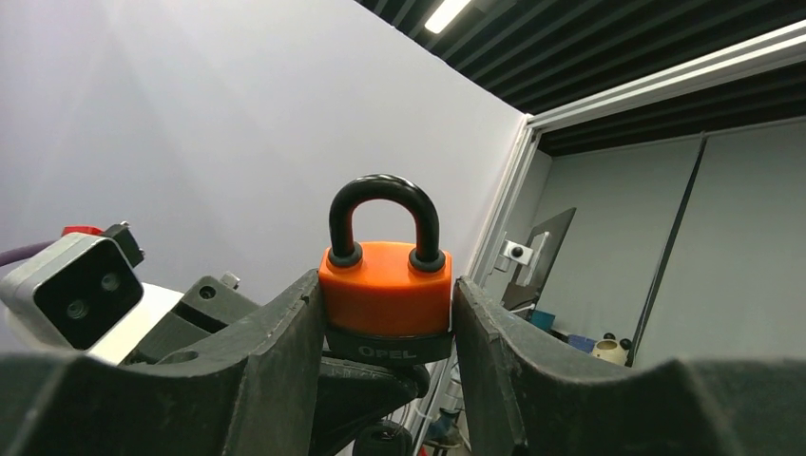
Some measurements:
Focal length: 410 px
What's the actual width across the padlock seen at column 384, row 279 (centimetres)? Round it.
about 4 centimetres
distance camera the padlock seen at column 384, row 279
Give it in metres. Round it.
about 0.12 metres
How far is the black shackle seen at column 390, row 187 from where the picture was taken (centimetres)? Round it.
about 11 centimetres
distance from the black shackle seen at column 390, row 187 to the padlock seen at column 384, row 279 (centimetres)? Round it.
about 3 centimetres
